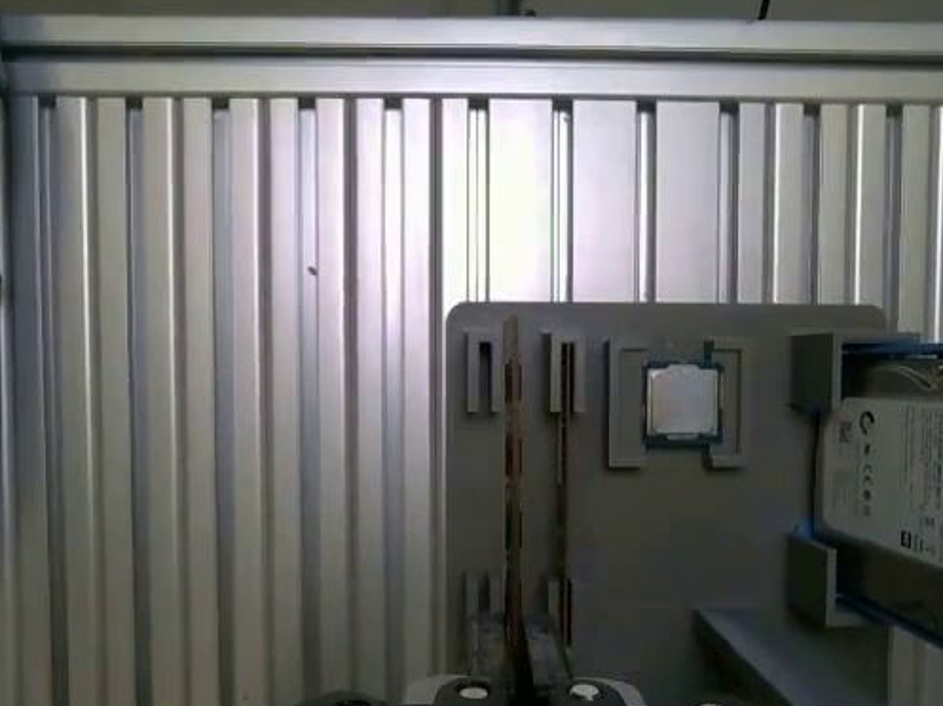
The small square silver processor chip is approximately 33 millimeters in width.
